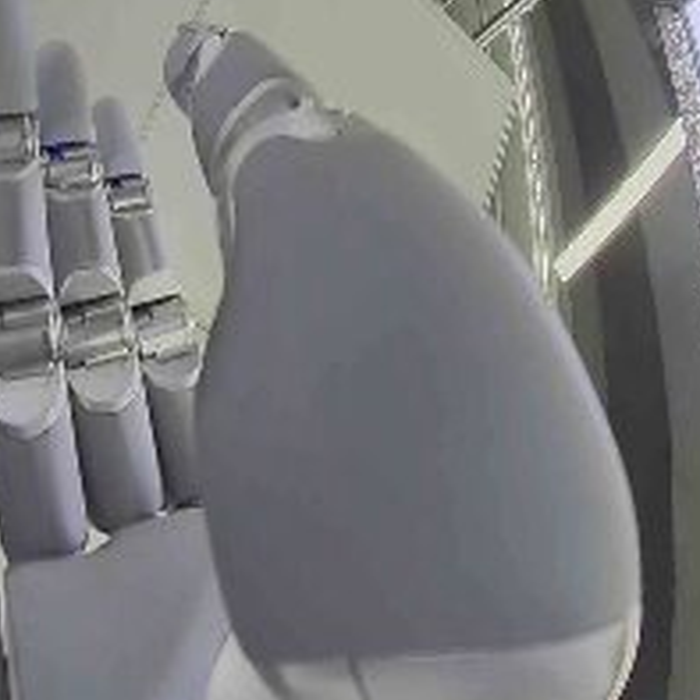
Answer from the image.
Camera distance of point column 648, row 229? 202.1 centimeters
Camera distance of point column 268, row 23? 97.8 centimeters
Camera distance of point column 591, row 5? 239.2 centimeters
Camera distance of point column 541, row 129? 245.6 centimeters
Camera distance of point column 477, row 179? 140.1 centimeters
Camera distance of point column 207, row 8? 90.6 centimeters
